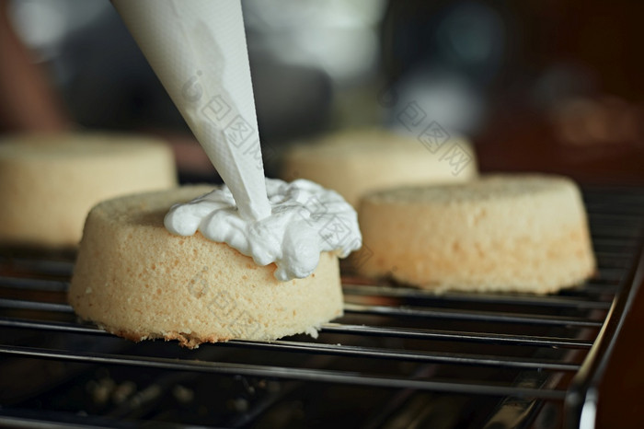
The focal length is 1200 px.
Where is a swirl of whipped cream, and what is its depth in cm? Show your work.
Location: (280, 230)
Opposite edges: (166, 217), (359, 232)
Apparent size = sqrt((359 - 166)**2 + (232 - 217)**2) = 194 px
Actual size ~ 7.2 cm
Depth = focal length * actual size / apparent size = 1200 * 7.2 / 194 = 44.5 cm
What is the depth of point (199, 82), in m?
0.419
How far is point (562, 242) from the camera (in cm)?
57.0
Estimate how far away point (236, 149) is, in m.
0.436
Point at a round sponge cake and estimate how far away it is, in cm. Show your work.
Location: (188, 280)
Opposite edges: (79, 256), (339, 315)
Apparent size = sqrt((339 - 79)**2 + (315 - 256)**2) = 267 px
Actual size ~ 10.2 cm
Depth = focal length * actual size / apparent size = 1200 * 10.2 / 267 = 45.8 cm
